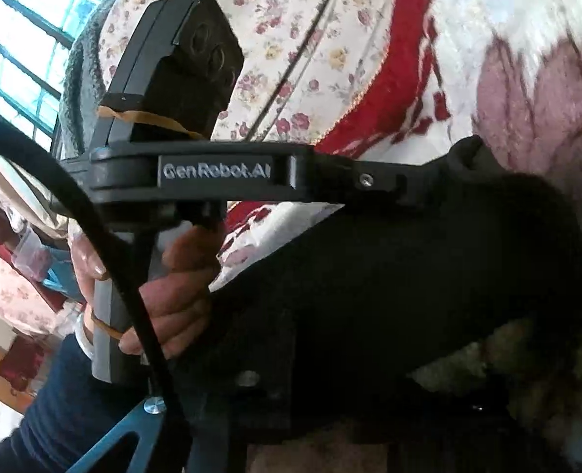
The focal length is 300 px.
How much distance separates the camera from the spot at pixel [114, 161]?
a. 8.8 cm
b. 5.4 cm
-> a.
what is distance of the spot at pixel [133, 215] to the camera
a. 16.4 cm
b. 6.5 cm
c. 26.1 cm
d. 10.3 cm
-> d.
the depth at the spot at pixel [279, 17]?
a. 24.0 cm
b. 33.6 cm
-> b.
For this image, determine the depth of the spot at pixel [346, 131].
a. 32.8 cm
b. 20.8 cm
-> a.
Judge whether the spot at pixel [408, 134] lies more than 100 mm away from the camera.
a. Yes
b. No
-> a.
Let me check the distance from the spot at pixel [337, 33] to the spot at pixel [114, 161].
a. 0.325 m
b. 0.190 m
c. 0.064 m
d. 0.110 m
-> a.
